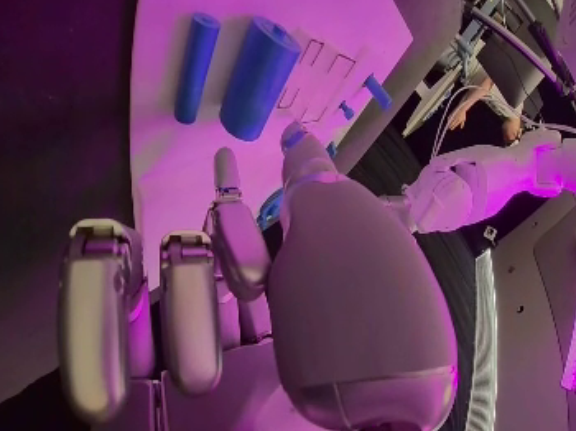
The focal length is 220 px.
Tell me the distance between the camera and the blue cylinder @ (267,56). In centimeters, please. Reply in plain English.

The camera is separated from the blue cylinder @ (267,56) by 11.2 cm.

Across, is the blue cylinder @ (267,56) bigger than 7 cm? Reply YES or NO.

NO.

